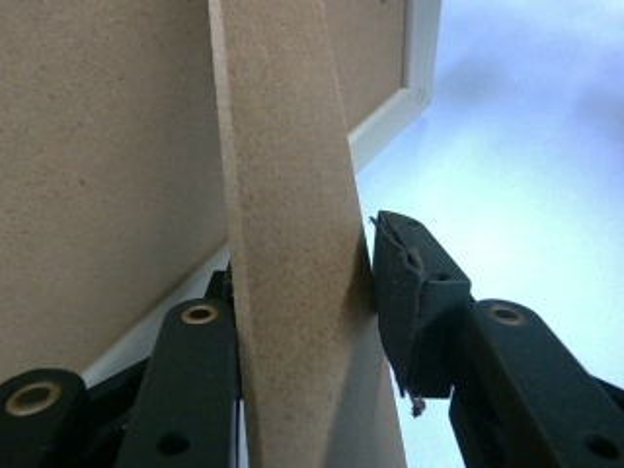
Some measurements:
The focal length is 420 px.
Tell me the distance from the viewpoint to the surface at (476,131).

24.0 cm

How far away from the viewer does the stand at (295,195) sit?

8.5 cm

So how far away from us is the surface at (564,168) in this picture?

23.3 cm

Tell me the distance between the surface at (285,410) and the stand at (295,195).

4.0 cm

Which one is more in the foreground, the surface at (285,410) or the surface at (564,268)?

the surface at (285,410)

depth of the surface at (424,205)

21.5 cm

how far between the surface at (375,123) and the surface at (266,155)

14.9 cm

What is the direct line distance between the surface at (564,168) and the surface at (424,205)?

8.4 cm

